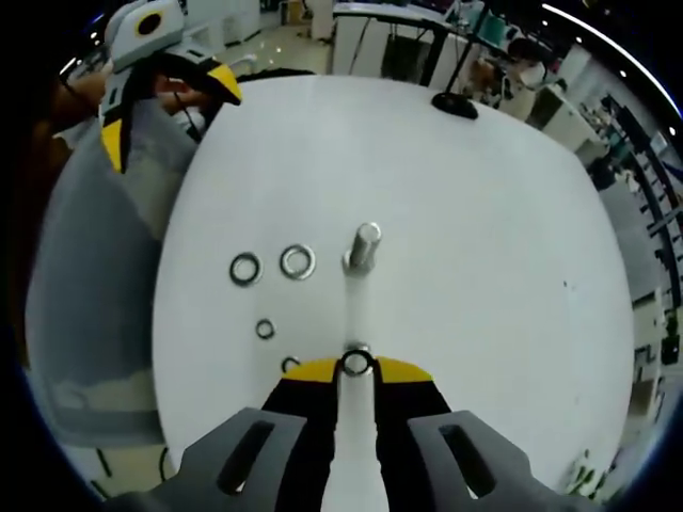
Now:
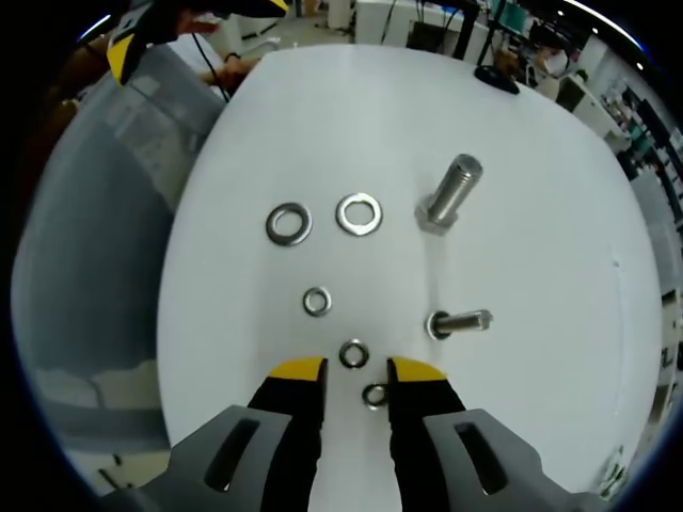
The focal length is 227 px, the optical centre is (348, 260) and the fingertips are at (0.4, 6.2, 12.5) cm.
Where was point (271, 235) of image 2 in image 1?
[233, 277]
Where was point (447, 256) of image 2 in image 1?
[368, 294]
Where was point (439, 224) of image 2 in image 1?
[360, 269]
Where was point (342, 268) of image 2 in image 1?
[284, 304]
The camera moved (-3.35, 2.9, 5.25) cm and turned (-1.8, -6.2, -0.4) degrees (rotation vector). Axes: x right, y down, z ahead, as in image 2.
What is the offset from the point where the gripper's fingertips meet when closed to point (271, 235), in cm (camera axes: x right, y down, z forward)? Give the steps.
Same point in image 1: (233, 277)
Lens distortion: too large to triangulate
Depth ≈ 16.1 cm
Right of the camera ≈ -5.7 cm
Down from the camera ≈ -1.9 cm
Offset = (right, down, depth) - fingertips = (-5.7, -1.9, 16.1) - (0.4, 6.2, 12.5) = (-6.1, -8.1, 3.6) cm
Would the fingertips close on that exact spot? no
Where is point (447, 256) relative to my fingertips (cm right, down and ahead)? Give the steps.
Same point in image 1: (368, 294)
Lens distortion: too large to triangulate
Depth ≈ 15.7 cm
Right of the camera ≈ 7.3 cm
Down from the camera ≈ -0.3 cm
Offset = (right, down, depth) - fingertips = (7.3, -0.3, 15.7) - (0.4, 6.2, 12.5) = (6.9, -6.5, 3.2) cm
Would the fingertips close on that exact spot? no
